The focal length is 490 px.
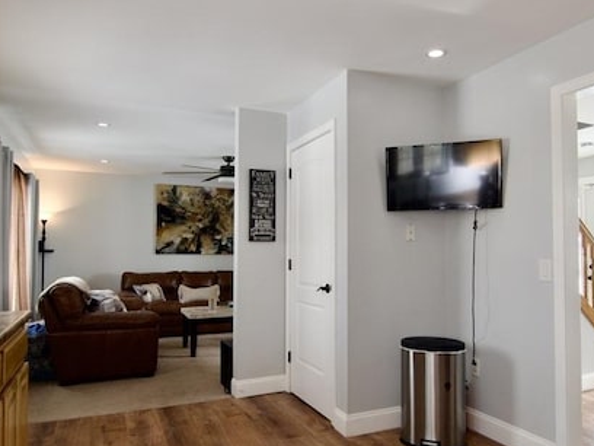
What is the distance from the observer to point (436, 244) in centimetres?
341

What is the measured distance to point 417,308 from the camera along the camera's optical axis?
333 cm

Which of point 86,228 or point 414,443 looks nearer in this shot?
point 414,443

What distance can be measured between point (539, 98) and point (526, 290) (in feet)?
3.67

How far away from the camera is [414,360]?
2914mm

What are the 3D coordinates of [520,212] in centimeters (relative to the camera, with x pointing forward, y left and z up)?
(286, -134, 6)

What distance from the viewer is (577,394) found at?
2.52m

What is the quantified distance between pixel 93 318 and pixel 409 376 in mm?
2919

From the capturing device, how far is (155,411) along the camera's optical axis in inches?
144

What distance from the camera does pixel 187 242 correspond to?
817 centimetres

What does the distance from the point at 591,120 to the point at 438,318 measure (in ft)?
8.31

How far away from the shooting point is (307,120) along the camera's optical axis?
12.9ft

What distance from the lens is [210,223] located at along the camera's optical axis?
8328 mm

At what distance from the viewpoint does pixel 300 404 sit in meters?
3.76

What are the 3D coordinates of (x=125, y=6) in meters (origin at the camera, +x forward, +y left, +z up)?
(2.50, 0.84, 1.06)

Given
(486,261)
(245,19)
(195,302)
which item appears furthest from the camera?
(195,302)

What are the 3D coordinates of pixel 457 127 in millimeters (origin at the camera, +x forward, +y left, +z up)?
(3408, -1138, 669)

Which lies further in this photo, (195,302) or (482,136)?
(195,302)

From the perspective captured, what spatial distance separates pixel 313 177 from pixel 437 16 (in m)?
1.56

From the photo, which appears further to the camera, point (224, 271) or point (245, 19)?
point (224, 271)

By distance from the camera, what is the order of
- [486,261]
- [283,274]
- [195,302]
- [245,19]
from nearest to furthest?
1. [245,19]
2. [486,261]
3. [283,274]
4. [195,302]

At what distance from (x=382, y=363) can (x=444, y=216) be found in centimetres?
111

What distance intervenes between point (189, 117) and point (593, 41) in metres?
3.28
